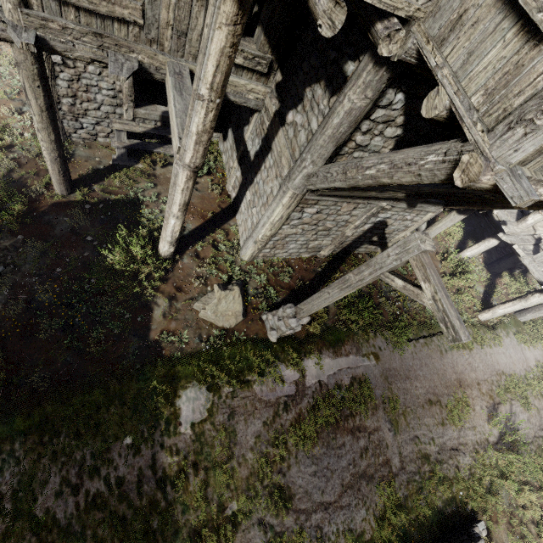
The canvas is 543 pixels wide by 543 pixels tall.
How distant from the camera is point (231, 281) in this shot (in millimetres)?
7785

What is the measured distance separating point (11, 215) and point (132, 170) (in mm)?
3359

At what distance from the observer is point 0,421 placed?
5.19 meters

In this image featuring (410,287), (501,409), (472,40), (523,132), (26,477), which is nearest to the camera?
(523,132)

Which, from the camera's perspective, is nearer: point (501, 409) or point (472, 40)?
point (472, 40)

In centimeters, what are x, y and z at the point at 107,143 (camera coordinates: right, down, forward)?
(-546, -425, 903)

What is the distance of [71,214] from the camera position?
746 cm

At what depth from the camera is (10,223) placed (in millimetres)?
7027

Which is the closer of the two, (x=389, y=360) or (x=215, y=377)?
(x=215, y=377)

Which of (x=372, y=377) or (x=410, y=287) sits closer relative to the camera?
(x=410, y=287)

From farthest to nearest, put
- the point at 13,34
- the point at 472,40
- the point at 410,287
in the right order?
the point at 13,34, the point at 410,287, the point at 472,40

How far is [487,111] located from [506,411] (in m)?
10.3

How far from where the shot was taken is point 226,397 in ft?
20.7

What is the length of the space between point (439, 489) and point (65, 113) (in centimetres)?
1445

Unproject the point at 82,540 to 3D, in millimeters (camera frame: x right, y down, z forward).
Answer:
(-3278, 4663, 4715)

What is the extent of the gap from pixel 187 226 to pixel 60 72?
4.91 m

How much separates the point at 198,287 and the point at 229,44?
552 centimetres

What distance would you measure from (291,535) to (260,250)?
21.3 ft

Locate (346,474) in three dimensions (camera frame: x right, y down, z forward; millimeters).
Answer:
(1781, 4821, 6441)

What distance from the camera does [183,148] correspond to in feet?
14.6

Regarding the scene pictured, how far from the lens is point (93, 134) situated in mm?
8695

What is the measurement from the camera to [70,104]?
303 inches

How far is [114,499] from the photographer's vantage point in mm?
5113
